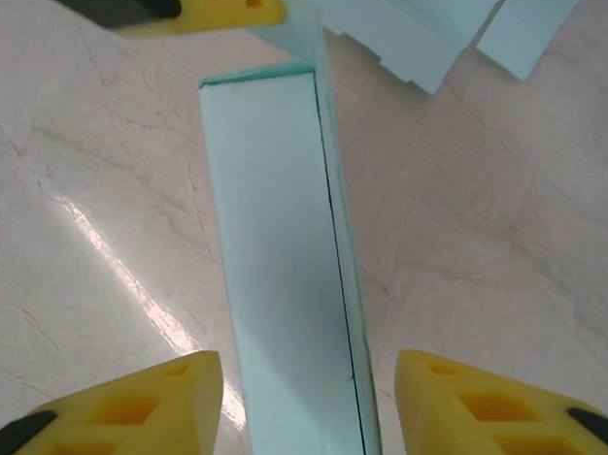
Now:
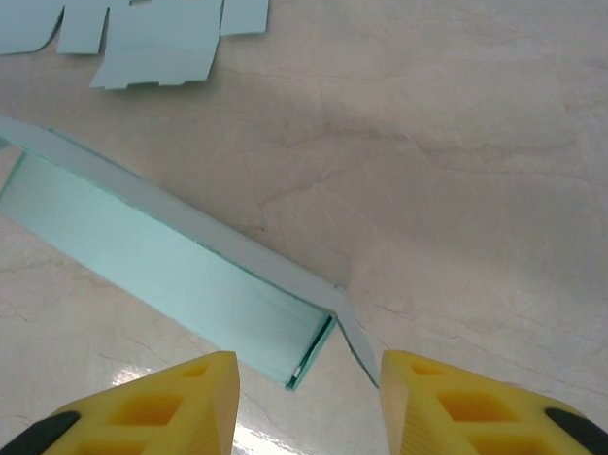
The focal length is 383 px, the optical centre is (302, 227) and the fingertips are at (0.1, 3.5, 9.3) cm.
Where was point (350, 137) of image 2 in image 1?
[522, 256]
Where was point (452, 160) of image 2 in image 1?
[590, 339]
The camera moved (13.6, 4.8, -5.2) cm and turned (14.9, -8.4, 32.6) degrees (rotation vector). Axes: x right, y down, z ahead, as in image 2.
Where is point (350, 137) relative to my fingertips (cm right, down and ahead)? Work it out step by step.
Match in image 1: (522, 256)
Lens distortion: small
Without the rotation = (522, 256) rotated by (-14.9, 8.4, -32.6) degrees = (611, 205)
Parallax in x = 611 - 350 = 261 px
Pixels from centre = 611 - 302 = 309 px
Depth = (focal length * move right - pixels from centre * move ahead) / parallax = (383 * 13.6 - 309 * (-5.2)) / 261 = (5208.8 - (-1606.8)) / 261 = 6815.6 / 261 = 26.1 cm
Right of the camera = (x - centre x) * depth / focal length = (350 - 302) * 26.1 / 383 = 3.3 cm
Down from the camera = (y - centre y) * depth / focal length = (137 - 227) * 26.1 / 383 = -6.1 cm
From the fingertips = (right, down, depth) - fingertips = (3.3, -6.1, 26.1) - (0.1, 3.5, 9.3) = (3.2, -9.6, 16.8) cm
If I closed now, would that point be between the fingertips? no
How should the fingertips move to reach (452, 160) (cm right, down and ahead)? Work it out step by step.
Match in image 1: (590, 339)
Lens distortion: small
Without the rotation = (590, 339) rotated by (-14.9, 8.4, -32.6) degrees = (759, 239)
Parallax in x = 759 - 452 = 307 px
Pixels from centre = 759 - 302 = 457 px
Depth = (focal length * move right - pixels from centre * move ahead) / parallax = (383 * 13.6 - 457 * (-5.2)) / 307 = (5208.8 - (-2376.4)) / 307 = 7585.2 / 307 = 24.7 cm
Right of the camera = (x - centre x) * depth / focal length = (452 - 302) * 24.7 / 383 = 9.7 cm
Down from the camera = (y - centre y) * depth / focal length = (160 - 227) * 24.7 / 383 = -4.3 cm
From the fingertips = (right, down, depth) - fingertips = (9.7, -4.3, 24.7) - (0.1, 3.5, 9.3) = (9.6, -7.8, 15.4) cm
If I closed now, would that point be between the fingertips? no
